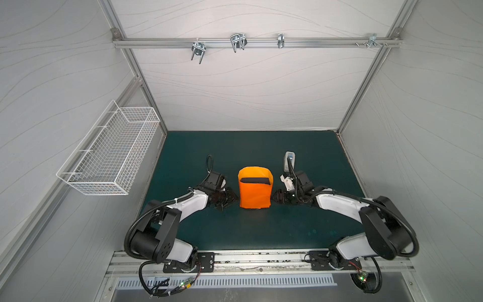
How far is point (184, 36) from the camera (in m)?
0.831
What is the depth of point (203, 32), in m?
0.811
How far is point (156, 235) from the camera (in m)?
0.450
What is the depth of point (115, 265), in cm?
75.5
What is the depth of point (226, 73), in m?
0.965
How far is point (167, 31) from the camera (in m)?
0.815
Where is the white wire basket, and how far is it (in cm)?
(109, 158), 70.3 cm
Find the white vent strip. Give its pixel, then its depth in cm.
(311, 280), 71.7 cm
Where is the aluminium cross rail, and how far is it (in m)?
(386, 42), 0.808 m
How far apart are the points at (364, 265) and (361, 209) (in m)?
0.491
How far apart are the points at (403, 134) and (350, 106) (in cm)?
38.4
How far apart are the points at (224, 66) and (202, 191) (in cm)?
62.7
